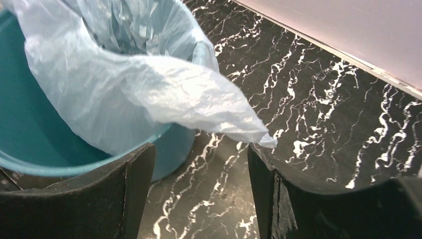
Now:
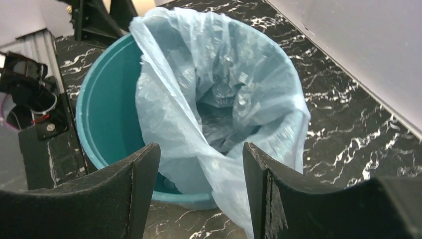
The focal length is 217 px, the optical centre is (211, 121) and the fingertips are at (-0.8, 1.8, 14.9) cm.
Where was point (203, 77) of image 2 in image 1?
[107, 44]
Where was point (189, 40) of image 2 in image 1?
[76, 3]
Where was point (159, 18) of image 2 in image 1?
out of view
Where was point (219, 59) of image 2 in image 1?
[116, 19]
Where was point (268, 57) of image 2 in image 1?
[159, 3]
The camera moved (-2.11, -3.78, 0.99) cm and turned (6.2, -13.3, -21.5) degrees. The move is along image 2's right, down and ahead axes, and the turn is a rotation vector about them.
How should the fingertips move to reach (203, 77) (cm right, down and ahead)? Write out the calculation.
Match in image 1: (107, 44)
Lens distortion: small, but the shift is too small to rely on once the turn is undone
Depth ≈ 32.6 cm
Right of the camera = (x − centre x) × depth / focal length = (203 − 211) × 32.6 / 217 = -1.2 cm
Down from the camera = (y − centre y) × depth / focal length = (77 − 121) × 32.6 / 217 = -6.6 cm
From the fingertips = (right, down, depth) − fingertips = (-1.2, -6.6, 32.6) − (-0.8, 1.8, 14.9) = (-0.4, -8.4, 17.7) cm
Between the fingers? no
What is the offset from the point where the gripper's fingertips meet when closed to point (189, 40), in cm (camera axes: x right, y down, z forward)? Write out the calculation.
Match in image 1: (76, 3)
Lens distortion: too large to triangulate
Depth ≈ 28.6 cm
Right of the camera = (x − centre x) × depth / focal length = (189 − 211) × 28.6 / 217 = -2.9 cm
Down from the camera = (y − centre y) × depth / focal length = (40 − 121) × 28.6 / 217 = -10.7 cm
From the fingertips = (right, down, depth) − fingertips = (-2.9, -10.7, 28.6) − (-0.8, 1.8, 14.9) = (-2.1, -12.5, 13.7) cm
Between the fingers? no
